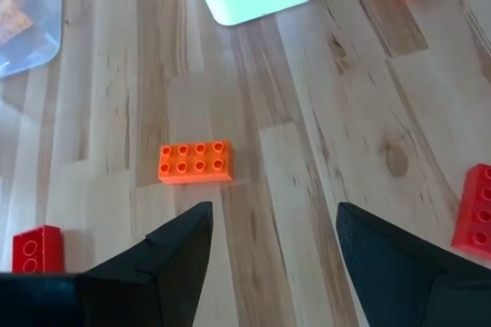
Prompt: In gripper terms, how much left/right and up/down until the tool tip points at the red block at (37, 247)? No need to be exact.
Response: Left: 20 cm, then down: 10 cm.

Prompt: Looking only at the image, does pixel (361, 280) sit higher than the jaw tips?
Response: No.

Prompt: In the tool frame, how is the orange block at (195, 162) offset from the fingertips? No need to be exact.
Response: Left: 6 cm, then down: 3 cm, then forward: 15 cm.

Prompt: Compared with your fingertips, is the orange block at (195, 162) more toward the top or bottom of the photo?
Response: Top.

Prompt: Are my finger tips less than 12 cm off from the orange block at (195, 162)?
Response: No.

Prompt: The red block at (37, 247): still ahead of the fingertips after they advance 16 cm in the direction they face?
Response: No.

